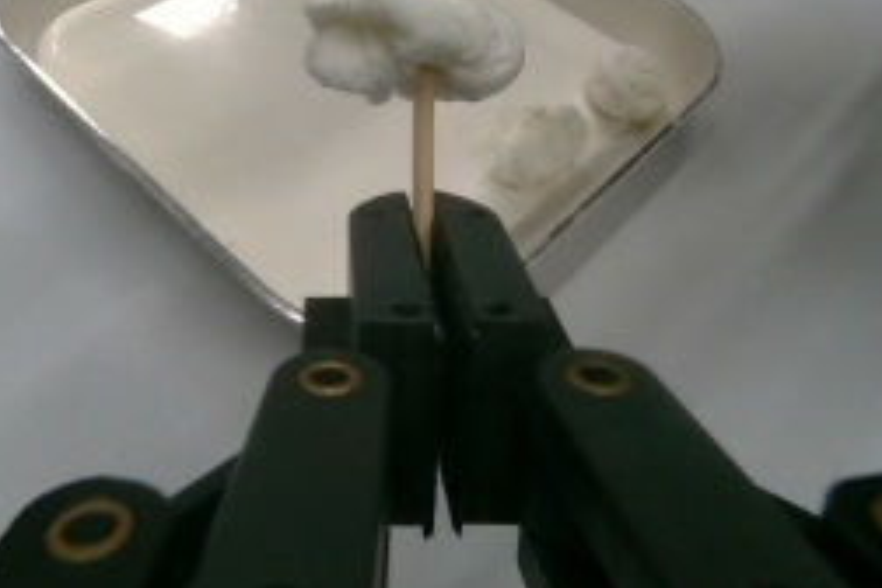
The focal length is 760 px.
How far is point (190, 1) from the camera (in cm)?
22.0
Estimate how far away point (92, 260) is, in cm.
16.4
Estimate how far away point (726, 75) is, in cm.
22.5
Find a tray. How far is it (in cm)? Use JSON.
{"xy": [148, 15], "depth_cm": 21.5}
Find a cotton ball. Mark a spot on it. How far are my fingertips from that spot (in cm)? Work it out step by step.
Where the fingertips would meet: pixel (401, 264), depth ≈ 11.4 cm
Cotton ball: pixel (544, 134), depth ≈ 18.3 cm
Forward = object depth − fingertip depth = 18.3 − 11.4 = 6.9 cm
Right of the fingertips ≈ 4.0 cm
Down from the fingertips ≈ -2.7 cm
Total distance = √(forward² + right² + down²) = √(6.9² + 4.0² + (-2.7)²) = 8.4 cm
